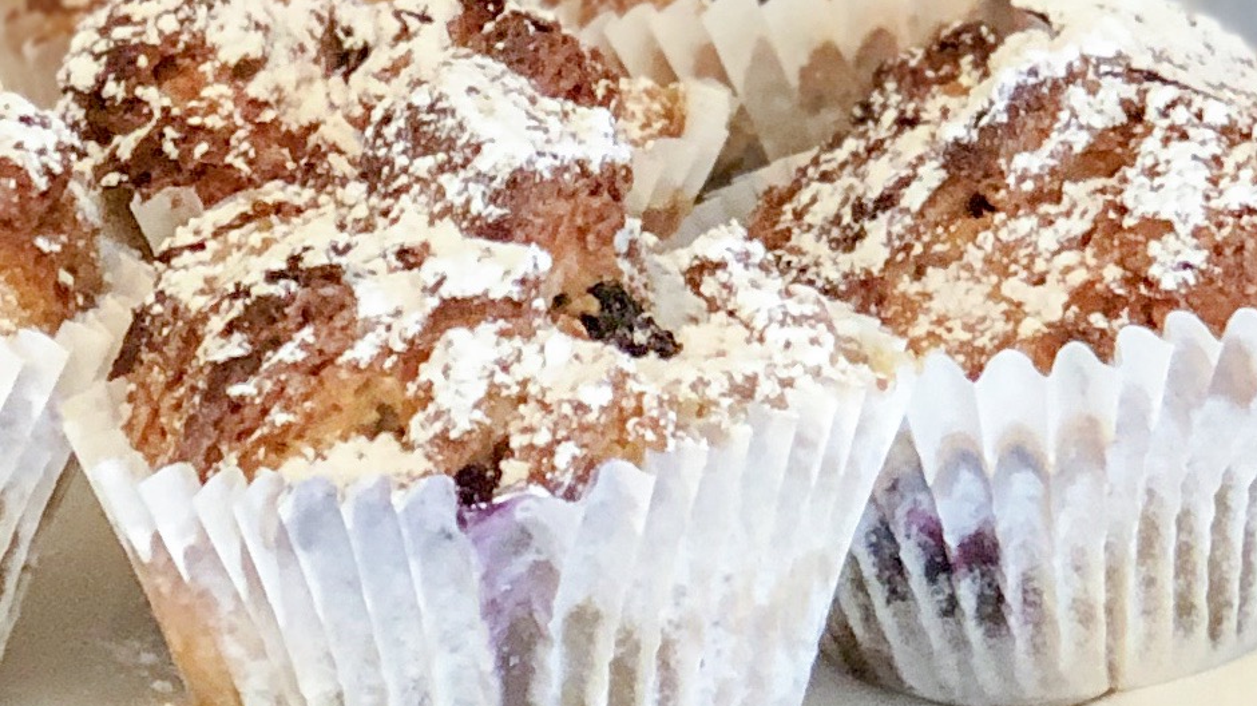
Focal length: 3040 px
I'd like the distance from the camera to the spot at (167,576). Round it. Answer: 26 centimeters
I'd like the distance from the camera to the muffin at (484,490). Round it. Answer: 25 centimeters
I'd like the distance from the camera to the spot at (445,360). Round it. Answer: 26 centimeters
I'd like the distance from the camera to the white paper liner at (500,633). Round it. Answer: 26 centimeters
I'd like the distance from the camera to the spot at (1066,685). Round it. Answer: 29 centimeters
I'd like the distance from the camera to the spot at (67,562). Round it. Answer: 31 centimeters
